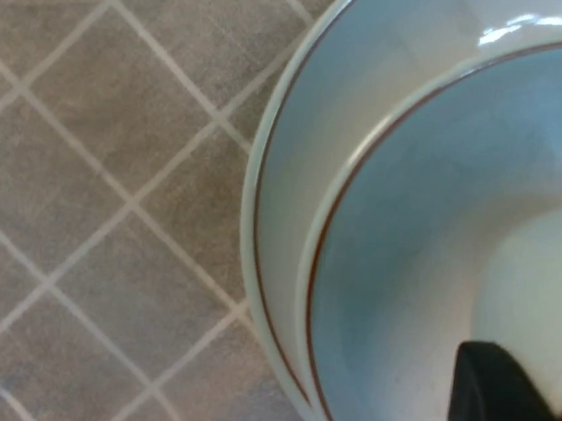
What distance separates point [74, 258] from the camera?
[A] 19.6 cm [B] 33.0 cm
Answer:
[A]
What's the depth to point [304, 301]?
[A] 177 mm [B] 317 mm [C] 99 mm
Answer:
[A]
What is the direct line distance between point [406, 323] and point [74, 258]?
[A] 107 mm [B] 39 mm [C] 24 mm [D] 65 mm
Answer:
[A]
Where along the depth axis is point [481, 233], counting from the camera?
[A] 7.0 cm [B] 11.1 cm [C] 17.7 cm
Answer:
[C]
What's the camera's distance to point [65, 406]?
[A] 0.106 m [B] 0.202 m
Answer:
[B]
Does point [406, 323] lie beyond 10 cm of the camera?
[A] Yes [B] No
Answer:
[A]
